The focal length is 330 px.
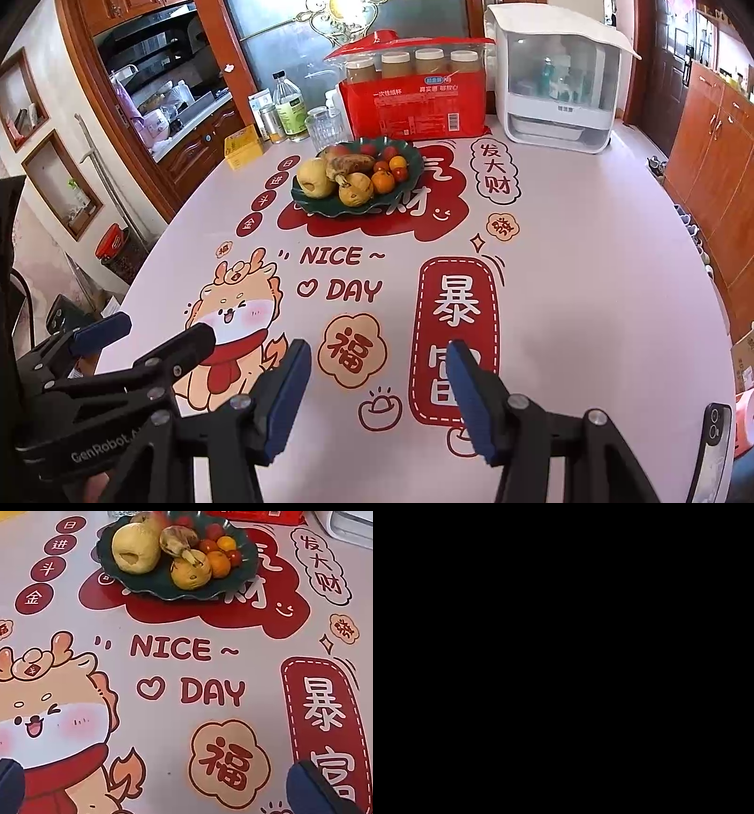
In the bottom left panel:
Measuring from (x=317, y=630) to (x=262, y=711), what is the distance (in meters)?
0.157

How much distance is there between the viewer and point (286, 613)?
43.3cm

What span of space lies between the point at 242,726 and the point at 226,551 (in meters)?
0.264

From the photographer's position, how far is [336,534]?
573mm

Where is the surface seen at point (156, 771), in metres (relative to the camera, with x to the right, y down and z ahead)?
(-0.027, 0.100, 0.292)

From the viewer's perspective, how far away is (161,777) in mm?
288

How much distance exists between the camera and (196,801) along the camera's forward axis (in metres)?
0.278

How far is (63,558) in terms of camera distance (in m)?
0.470

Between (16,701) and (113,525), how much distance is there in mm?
319

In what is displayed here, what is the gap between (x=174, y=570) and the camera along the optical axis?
16.02 inches

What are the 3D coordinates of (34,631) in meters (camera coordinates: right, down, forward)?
(-0.187, -0.039, 0.376)

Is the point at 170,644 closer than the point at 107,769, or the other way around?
the point at 107,769

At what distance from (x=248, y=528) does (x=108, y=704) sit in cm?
41.9

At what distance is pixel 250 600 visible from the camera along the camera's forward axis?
17.39 inches

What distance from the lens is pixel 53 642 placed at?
369mm

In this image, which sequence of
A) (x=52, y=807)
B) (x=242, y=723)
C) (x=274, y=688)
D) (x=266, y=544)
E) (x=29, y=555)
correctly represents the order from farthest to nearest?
(x=266, y=544) > (x=29, y=555) > (x=274, y=688) > (x=242, y=723) > (x=52, y=807)

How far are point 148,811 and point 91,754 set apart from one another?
7.6cm

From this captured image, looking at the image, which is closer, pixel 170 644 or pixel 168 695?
pixel 168 695

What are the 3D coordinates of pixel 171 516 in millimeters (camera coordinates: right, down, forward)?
(-21, -251, 528)

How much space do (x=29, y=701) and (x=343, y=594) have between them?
469 millimetres

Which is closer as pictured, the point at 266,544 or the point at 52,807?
the point at 52,807

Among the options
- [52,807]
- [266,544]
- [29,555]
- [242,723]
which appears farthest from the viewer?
[266,544]

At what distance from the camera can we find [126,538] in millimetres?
392
